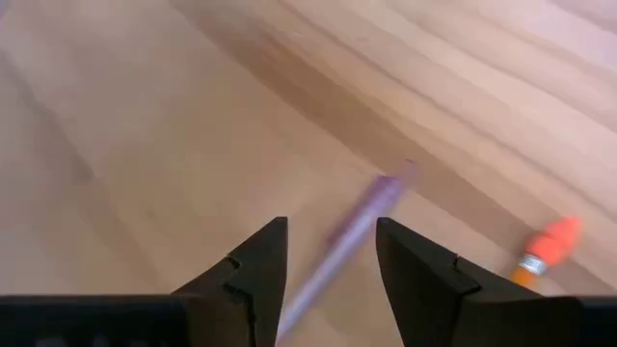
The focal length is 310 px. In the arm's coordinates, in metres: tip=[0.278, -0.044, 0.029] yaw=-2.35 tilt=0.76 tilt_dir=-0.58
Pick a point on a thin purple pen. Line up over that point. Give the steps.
Thin purple pen: at (373, 207)
Where the gripper would land: (344, 248)
Error right in the picture: about 0.015 m
Error up in the picture: about 0.019 m
Picture right, in the arm's axes = (cos(yaw), sin(yaw)) = (cos(-2.35), sin(-2.35)) = (-0.703, -0.711)
Picture up, in the arm's axes = (-sin(yaw), cos(yaw)) = (0.711, -0.703)
Move = error right * picture right + error up * picture up = 0.015 * (-0.703, -0.711) + 0.019 * (0.711, -0.703) = (0.003, -0.024) m
Target = tip + move = (0.278, -0.044) + (0.003, -0.024) = (0.281, -0.068) m
Distance to move = sqrt(0.003^2 + (-0.024)^2) = 0.024 m
Lined up to begin with (within 0.02 m)? 0.024 >= 0.02, so no
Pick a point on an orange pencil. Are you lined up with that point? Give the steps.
Orange pencil: at (549, 249)
Where the gripper would land: (344, 248)
Error right in the picture: about 0.087 m
Error up in the picture: about -0.004 m
Picture right, in the arm's axes = (cos(yaw), sin(yaw)) = (cos(-2.35), sin(-2.35)) = (-0.703, -0.711)
Picture up, in the arm's axes = (-sin(yaw), cos(yaw)) = (0.711, -0.703)
Move = error right * picture right + error up * picture up = 0.087 * (-0.703, -0.711) + (-0.004) * (0.711, -0.703) = (-0.064, -0.059) m
Target = tip + move = (0.278, -0.044) + (-0.064, -0.059) = (0.214, -0.103) m
Distance to move = sqrt((-0.064)^2 + (-0.059)^2) = 0.087 m
Lined up (within 0.02 m)? 0.087 >= 0.02, so no
